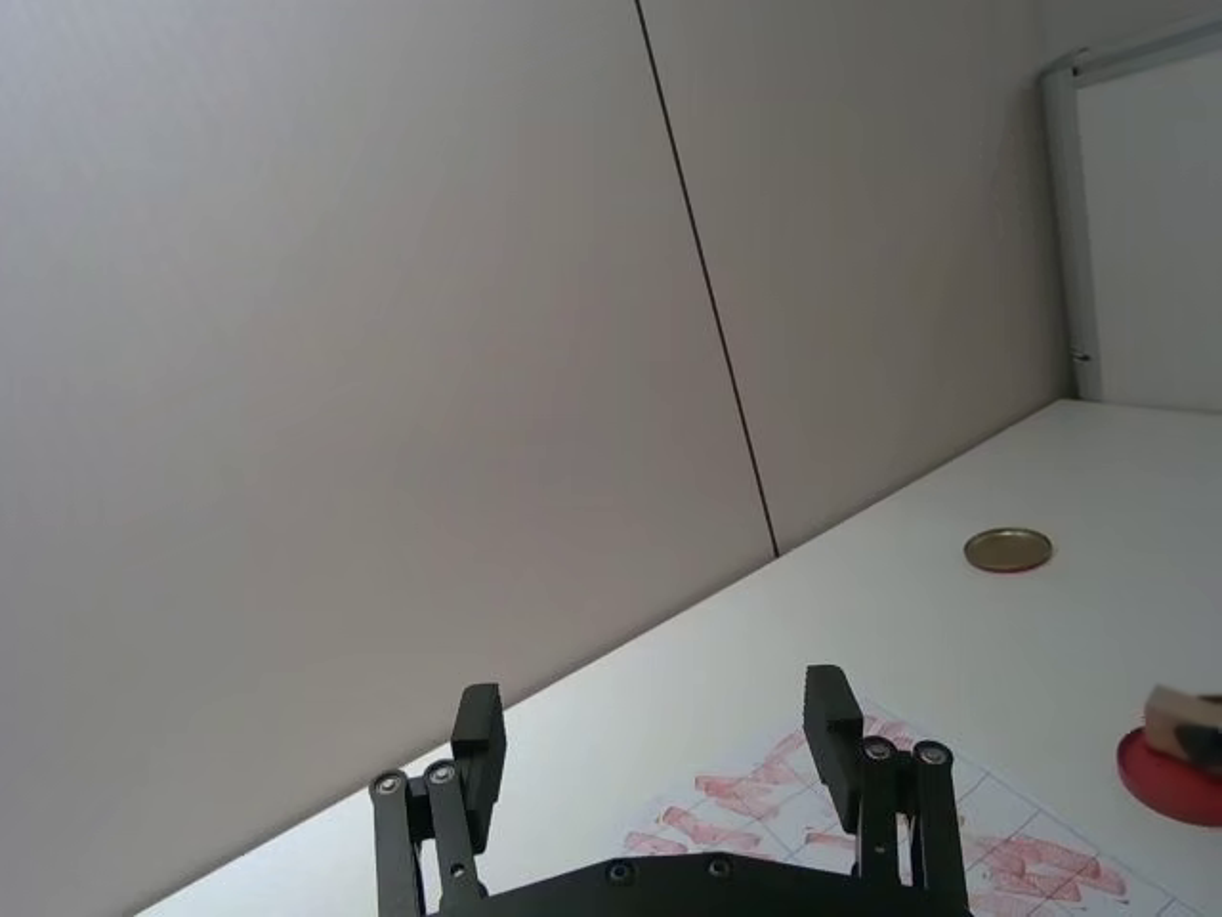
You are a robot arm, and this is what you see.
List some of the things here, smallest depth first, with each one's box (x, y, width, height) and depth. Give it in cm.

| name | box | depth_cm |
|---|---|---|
| red round lid | [1117, 728, 105, 99] | 38.1 |
| paper with red marks | [622, 701, 577, 216] | 44.3 |
| gold jar lid | [964, 527, 90, 46] | 61.6 |
| whiteboard | [1048, 29, 174, 382] | 70.6 |

